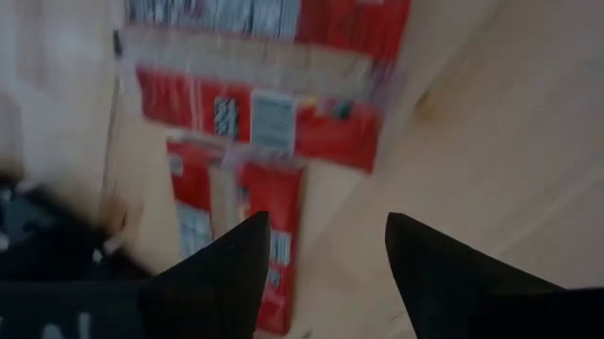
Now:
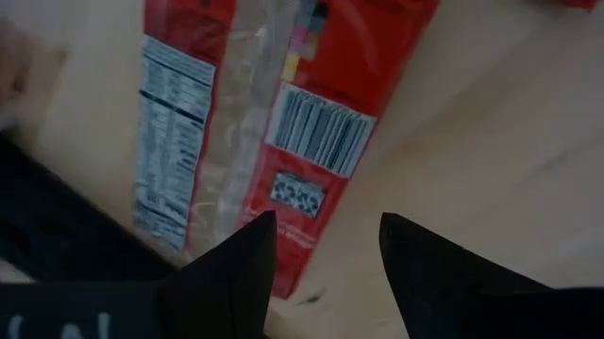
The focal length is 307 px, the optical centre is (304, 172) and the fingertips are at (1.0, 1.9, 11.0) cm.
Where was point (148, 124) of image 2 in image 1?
[187, 242]
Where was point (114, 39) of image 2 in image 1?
[162, 199]
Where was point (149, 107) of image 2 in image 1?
[185, 231]
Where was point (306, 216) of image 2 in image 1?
[273, 285]
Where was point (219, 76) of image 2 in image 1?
[211, 217]
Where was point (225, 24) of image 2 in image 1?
[207, 195]
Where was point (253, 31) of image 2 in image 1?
[221, 198]
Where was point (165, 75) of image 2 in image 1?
[189, 220]
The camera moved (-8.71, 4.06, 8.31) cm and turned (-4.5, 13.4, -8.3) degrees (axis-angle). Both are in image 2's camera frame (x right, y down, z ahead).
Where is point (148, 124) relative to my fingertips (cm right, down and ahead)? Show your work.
Same point in image 1: (187, 242)
Lens distortion: small
With the camera's turn undone = (187, 242) rotated by (4.5, -13.4, 8.3) degrees = (89, 199)
Disparity in y = 199 - 124 = 75 px
Pixels from centre = 199 - 172 = 27 px
Depth = (focal length · move down - pixels from centre · move ahead) / disparity = (307 · 4.06 - 27 · 8.31) / 75 = (1246.42 - 224.37) / 75 = 1022.05 / 75 = 13.6 cm
Right of the camera = (x - centre x) · depth / focal length = (148 - 304) · 13.6 / 307 = -6.9 cm
Down from the camera = (y - centre y) · depth / focal length = (124 - 172) · 13.6 / 307 = -2.1 cm
Offset = (right, down, depth) - fingertips = (-6.9, -2.1, 13.6) - (1.0, 1.9, 11.0) = (-7.9, -4.0, 2.6) cm
Is that point where the fingertips would close? no
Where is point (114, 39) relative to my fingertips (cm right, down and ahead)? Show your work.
Same point in image 1: (162, 199)
Lens distortion: small
With the camera's turn undone = (162, 199) rotated by (4.5, -13.4, 8.3) degrees = (62, 147)
Disparity in y = 147 - 39 = 108 px
Pixels from centre = 147 - 172 = -25 px
Depth = (focal length · move down - pixels from centre · move ahead) / disparity = (307 · 4.06 - (-25) · 8.31) / 108 = (1246.42 - (-207.75)) / 108 = 1454.17 / 108 = 13.5 cm
Right of the camera ≈ -8.5 cm
Down from the camera ≈ -6.0 cm
Offset = (right, down, depth) - fingertips = (-8.5, -6.0, 13.5) - (1.0, 1.9, 11.0) = (-9.5, -7.9, 2.5) cm
Is that point where the fingertips would close? no
